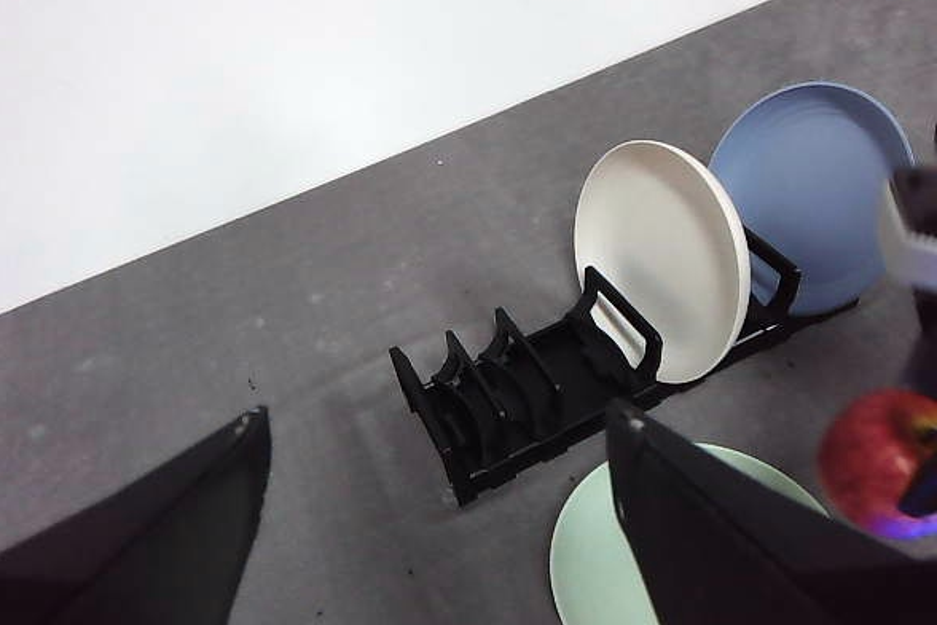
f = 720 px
Is the gripper's horizontal pixel coordinate larger or smaller than the apple near x=878, y=459's, when x is measured from the right edge of the camera image? Answer: Larger
If you kept only the pixel columns with index above width / 2, would the part of the green plate near x=619, y=569 still be visible? Answer: Yes
Which side of the gripper, from the camera's view, would a correct description put the apple near x=878, y=459 on, right or left? Answer: Right
